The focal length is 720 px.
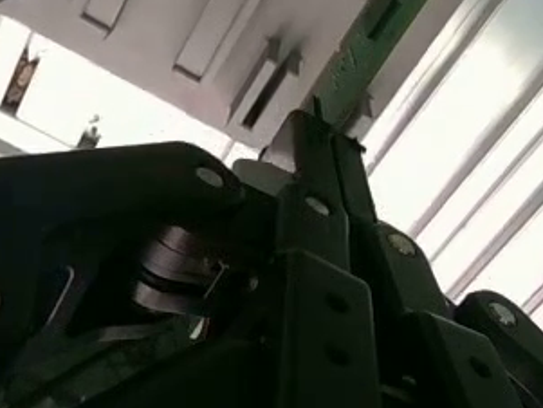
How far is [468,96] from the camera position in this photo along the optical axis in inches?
12.65

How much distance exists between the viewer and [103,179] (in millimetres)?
103

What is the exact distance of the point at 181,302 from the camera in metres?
0.113

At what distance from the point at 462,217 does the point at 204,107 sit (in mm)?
138

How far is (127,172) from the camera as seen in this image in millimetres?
107

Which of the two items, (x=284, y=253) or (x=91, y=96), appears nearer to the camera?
(x=284, y=253)

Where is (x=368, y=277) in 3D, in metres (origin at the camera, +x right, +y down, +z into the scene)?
(0.017, 0.013, 0.123)

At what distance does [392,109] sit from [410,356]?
0.237 metres

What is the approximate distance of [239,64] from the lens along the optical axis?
31.0 cm

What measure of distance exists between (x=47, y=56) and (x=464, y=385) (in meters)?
0.279

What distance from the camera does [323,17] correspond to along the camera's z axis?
0.982 feet

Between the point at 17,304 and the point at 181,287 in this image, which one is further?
the point at 181,287

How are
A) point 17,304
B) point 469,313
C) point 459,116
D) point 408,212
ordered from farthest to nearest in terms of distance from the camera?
point 408,212 > point 459,116 > point 469,313 > point 17,304

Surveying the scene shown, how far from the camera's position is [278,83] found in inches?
11.53

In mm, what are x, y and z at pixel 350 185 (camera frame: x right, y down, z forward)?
(16, -4, 147)

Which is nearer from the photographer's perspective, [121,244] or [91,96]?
[121,244]

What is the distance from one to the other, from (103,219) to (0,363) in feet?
0.099

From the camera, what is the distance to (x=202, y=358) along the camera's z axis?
8.5 cm

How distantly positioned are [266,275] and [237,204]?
1.9cm

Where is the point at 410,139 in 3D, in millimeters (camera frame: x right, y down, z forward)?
(65, -30, 333)

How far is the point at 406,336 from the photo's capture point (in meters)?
0.104

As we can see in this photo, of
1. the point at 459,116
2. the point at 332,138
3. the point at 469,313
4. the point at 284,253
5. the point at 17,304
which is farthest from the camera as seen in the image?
the point at 459,116

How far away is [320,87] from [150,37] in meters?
0.152
